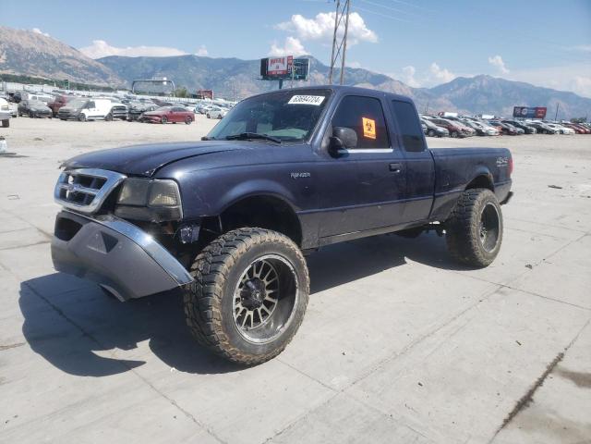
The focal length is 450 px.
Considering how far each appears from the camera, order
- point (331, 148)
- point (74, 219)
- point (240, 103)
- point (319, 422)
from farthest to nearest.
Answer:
point (240, 103) → point (331, 148) → point (74, 219) → point (319, 422)

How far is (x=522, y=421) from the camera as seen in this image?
100 inches

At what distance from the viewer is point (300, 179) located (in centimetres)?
334

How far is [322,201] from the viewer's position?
3.53 meters

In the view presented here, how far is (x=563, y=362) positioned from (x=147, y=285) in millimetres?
2899

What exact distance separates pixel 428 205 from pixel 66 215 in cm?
334

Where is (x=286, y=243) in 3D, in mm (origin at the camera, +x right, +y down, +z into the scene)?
(-60, 149, 3094)

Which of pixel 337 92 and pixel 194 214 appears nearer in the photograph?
pixel 194 214

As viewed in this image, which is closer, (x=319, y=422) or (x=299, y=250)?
(x=319, y=422)

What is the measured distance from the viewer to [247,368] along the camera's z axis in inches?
118

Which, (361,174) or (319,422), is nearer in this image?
(319,422)

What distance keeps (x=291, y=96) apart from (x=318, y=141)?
2.37 ft

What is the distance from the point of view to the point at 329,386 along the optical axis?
280 cm

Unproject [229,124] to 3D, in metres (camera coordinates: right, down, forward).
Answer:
(-0.63, -0.93, 4.29)

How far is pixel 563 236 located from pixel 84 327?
6.73 meters

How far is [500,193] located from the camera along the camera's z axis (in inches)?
230

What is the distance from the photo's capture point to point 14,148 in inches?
589

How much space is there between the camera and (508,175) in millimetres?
5980

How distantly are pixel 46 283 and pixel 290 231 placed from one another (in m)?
2.49

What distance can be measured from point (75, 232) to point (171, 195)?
3.14 ft

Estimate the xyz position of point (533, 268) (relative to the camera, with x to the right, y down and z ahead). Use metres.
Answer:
(2.79, 0.55, 5.29)

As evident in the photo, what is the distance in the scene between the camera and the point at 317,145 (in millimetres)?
3533

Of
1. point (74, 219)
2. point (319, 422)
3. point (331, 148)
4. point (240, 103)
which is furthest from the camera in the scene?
point (240, 103)
